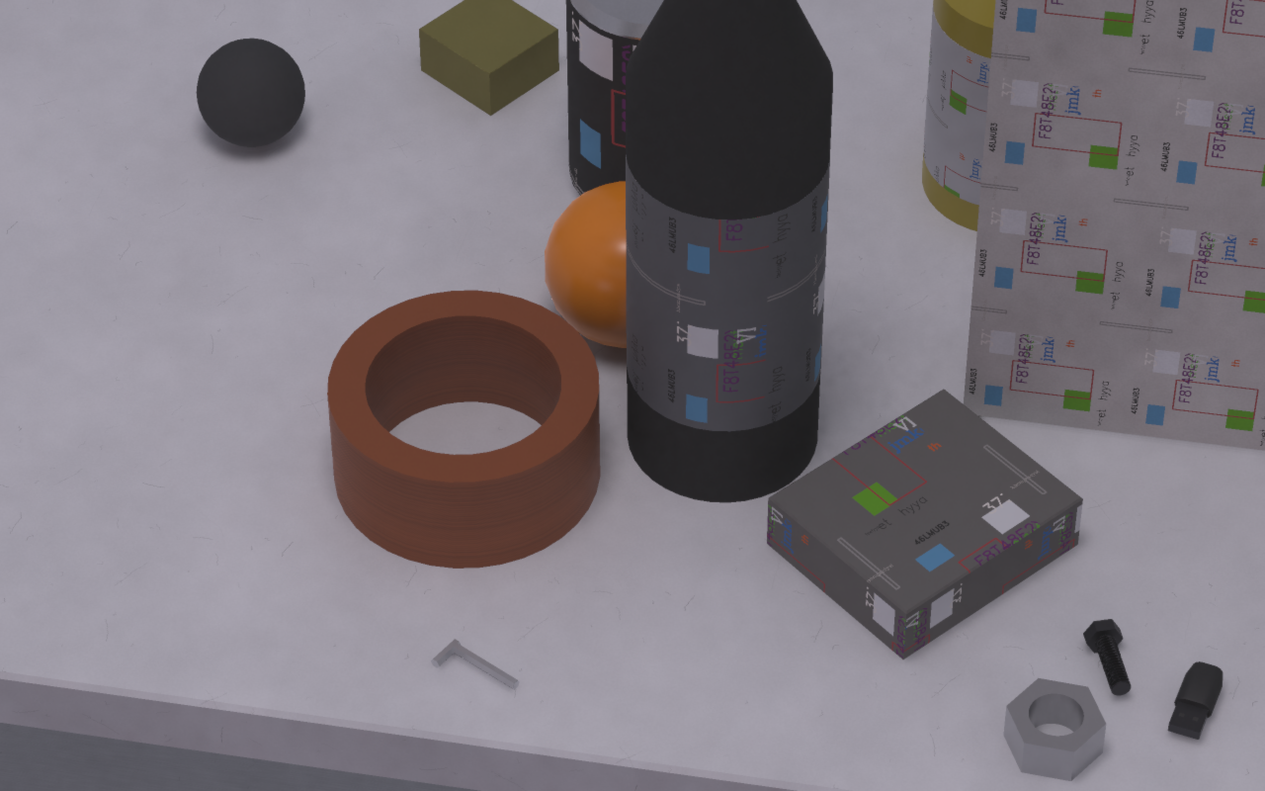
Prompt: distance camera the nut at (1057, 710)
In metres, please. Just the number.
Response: 1.47

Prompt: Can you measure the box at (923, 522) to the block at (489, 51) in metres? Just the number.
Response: 0.33

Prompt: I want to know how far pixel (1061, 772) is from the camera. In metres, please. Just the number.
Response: 1.45

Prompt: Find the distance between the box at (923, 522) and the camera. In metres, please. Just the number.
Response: 1.51

